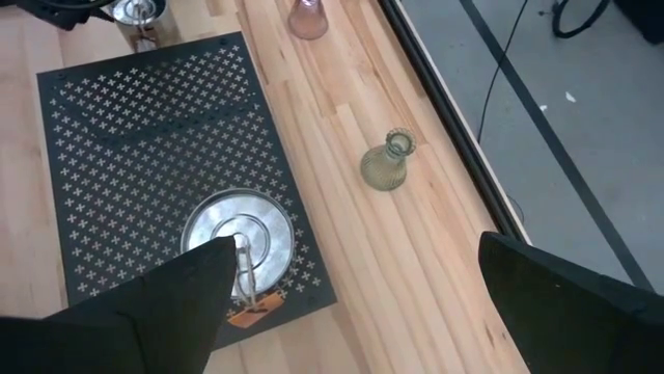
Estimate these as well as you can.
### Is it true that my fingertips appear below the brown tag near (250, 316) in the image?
No.

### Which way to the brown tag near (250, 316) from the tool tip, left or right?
My answer: left.

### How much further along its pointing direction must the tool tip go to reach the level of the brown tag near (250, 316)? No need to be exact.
85mm in the pointing direction.

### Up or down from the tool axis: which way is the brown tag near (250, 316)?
You'd move down.

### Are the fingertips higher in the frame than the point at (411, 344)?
Yes.

